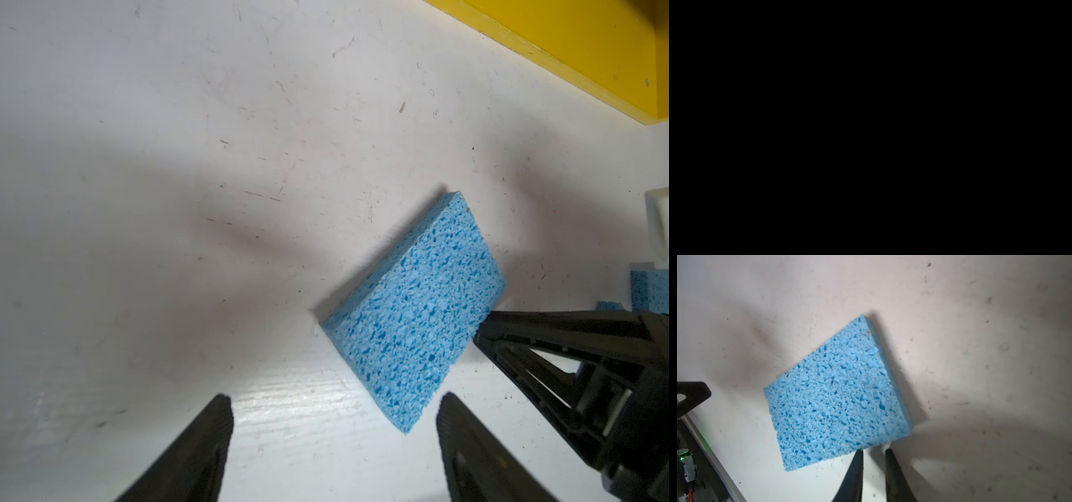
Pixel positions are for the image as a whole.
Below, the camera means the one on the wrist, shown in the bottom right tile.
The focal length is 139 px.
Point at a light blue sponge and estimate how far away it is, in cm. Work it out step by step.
Location: (834, 396)
Endpoints: (813, 352), (850, 452)
Apparent span = √((850 - 813)² + (452 - 352)²) = 107 px
Physical span ≈ 7.2 cm
Depth = focal length · physical span / apparent span = 139 · 7.2 / 107 = 9.4 cm
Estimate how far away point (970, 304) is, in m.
0.077
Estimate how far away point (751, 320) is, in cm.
16.2
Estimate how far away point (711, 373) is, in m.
0.209
